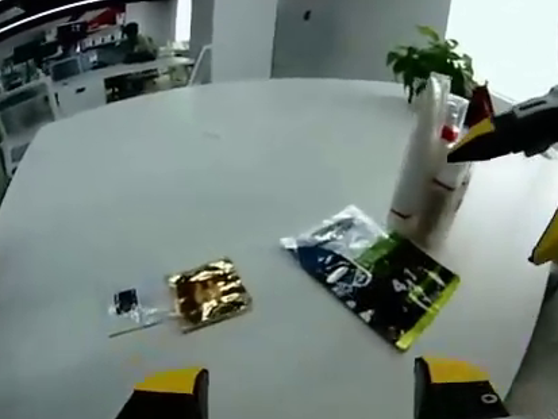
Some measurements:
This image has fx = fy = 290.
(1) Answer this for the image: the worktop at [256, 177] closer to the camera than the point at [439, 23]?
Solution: Yes.
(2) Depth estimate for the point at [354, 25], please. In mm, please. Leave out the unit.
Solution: 2510
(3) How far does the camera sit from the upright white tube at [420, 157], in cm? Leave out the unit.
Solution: 25.4
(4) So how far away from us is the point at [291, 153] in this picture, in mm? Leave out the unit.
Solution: 487
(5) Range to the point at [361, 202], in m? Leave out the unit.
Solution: 0.371
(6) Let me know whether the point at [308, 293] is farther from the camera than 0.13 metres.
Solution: Yes.
